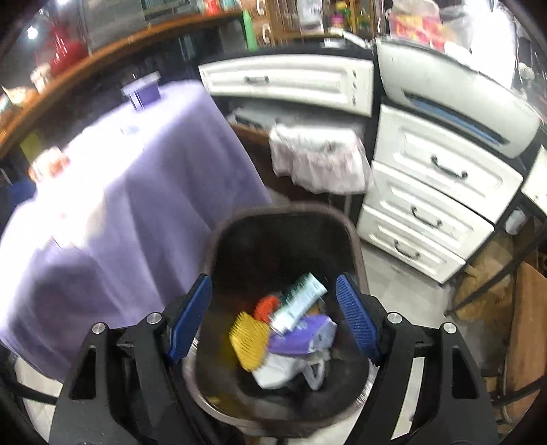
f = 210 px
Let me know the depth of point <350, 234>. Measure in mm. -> 273mm
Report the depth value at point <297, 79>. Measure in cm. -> 52cm
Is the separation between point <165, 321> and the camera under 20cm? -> yep
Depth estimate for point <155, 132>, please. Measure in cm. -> 20cm
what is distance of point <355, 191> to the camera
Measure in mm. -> 620mm
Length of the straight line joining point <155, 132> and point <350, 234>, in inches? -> 11in
